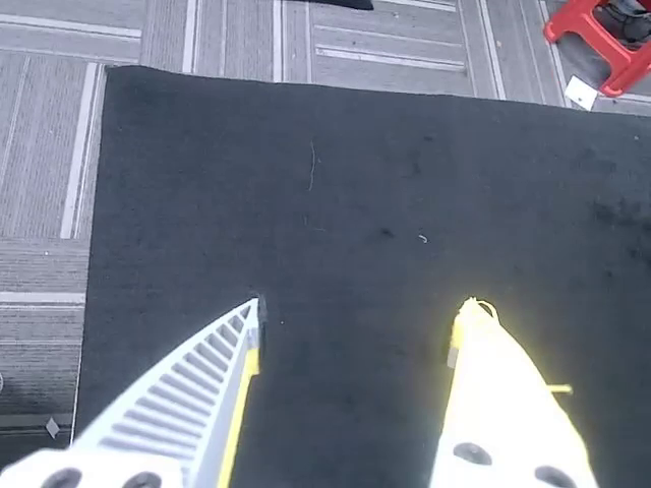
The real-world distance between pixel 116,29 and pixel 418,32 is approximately 26.9 centimeters.
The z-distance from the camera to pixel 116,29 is 38.3 centimeters.
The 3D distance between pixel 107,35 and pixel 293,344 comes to 29.1 centimeters.
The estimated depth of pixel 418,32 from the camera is 43.9 centimeters.
